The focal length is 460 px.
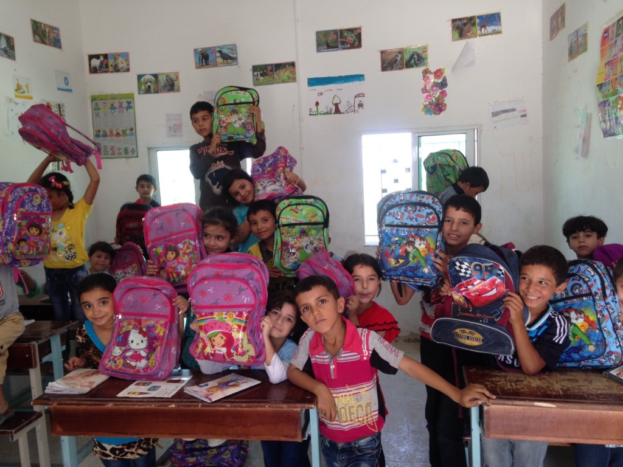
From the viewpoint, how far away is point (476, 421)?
1772mm

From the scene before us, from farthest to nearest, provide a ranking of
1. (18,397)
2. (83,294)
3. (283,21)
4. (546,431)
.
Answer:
(283,21) → (18,397) → (83,294) → (546,431)

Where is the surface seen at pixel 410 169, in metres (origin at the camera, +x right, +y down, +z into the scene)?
(0.99, -0.63, 4.61)

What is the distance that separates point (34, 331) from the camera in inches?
105

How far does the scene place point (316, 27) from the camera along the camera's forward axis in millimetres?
4531

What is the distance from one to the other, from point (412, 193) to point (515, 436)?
1.06 meters

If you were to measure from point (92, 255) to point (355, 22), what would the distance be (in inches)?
125

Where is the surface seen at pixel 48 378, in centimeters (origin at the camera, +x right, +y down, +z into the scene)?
(-202, 111, 355)

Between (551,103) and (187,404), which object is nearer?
(187,404)

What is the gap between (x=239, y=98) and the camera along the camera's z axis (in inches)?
119

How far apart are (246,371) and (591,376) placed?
1424 mm

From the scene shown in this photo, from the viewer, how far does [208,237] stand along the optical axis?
2424mm

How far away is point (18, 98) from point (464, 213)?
3.82 meters

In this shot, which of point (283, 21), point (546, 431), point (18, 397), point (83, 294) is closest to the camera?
point (546, 431)

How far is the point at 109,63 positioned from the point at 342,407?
14.9 ft

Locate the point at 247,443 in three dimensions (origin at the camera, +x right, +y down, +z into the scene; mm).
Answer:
(-388, 1272, 2799)

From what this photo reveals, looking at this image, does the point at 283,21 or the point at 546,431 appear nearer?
the point at 546,431

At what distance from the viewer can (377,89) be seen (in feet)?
14.8

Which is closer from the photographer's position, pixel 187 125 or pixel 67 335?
pixel 67 335

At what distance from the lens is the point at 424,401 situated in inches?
133

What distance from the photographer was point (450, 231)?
2.17 m

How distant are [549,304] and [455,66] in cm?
312

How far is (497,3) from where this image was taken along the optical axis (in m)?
4.21
